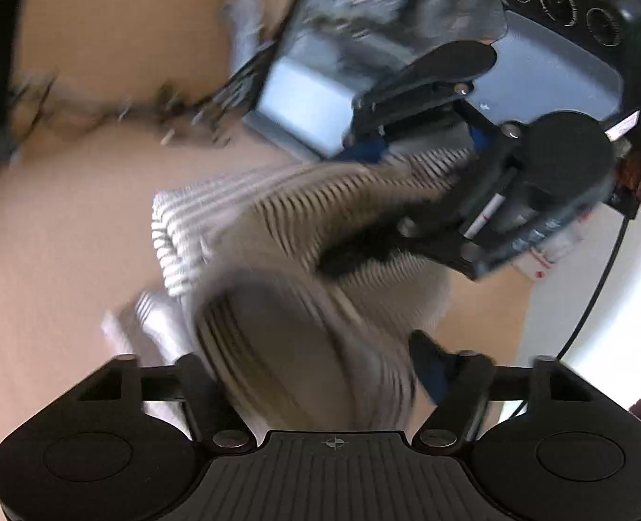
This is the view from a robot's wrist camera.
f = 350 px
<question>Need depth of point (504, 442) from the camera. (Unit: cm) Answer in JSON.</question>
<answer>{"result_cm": 5.5}</answer>
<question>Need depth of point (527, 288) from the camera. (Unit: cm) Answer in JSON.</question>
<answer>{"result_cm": 47.1}</answer>
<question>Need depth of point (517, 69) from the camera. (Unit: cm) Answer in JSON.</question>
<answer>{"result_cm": 13.8}</answer>
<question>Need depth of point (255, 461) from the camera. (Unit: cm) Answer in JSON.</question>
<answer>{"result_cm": 5.6}</answer>
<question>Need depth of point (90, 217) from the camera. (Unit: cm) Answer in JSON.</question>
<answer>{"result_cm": 24.7}</answer>
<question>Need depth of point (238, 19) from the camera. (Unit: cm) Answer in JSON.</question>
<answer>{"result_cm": 40.8}</answer>
